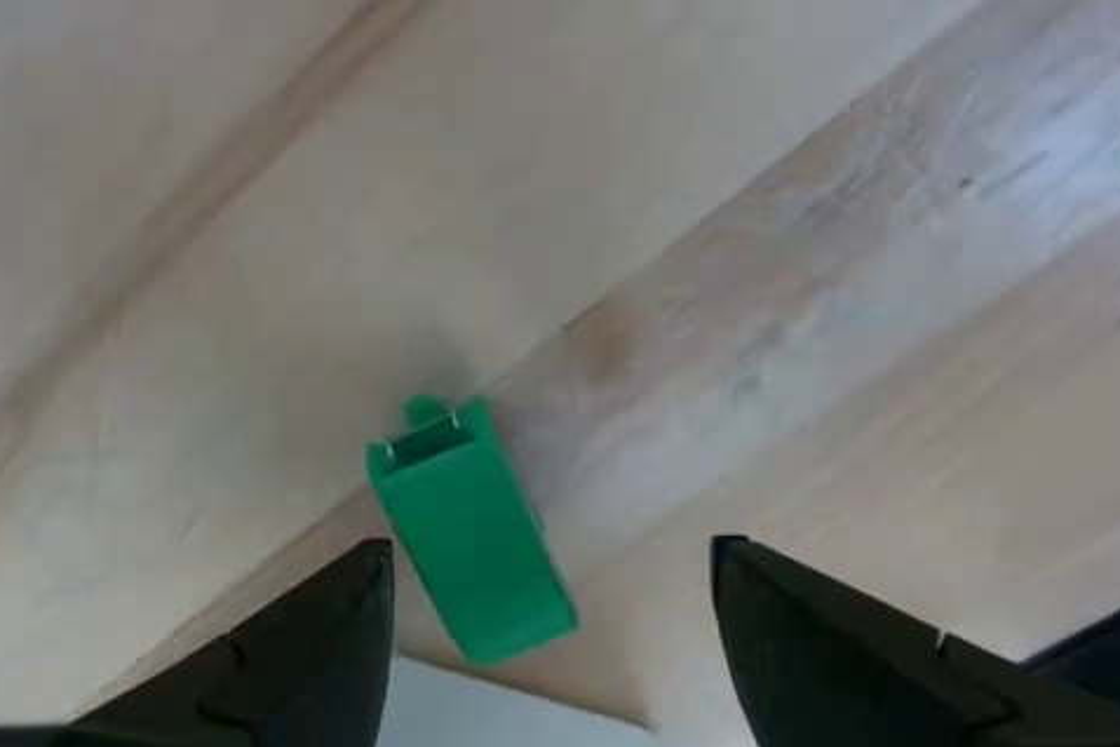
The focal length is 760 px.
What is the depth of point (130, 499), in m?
0.111
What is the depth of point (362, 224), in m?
0.090
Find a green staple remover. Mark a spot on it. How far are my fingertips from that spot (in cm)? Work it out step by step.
Where the fingertips would meet: at (550, 563), depth ~ 11.0 cm
Green staple remover: at (473, 539), depth ~ 10.7 cm
Forward = object depth - fingertip depth = 10.7 - 11.0 = -0.3 cm
Right of the fingertips ~ -1.1 cm
Down from the fingertips ~ -0.4 cm
Straight-line distance = sqrt(forward**2 + right**2 + down**2) = sqrt((-0.3)**2 + (-1.1)**2 + (-0.4)**2) = 1.2 cm
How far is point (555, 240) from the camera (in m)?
0.096
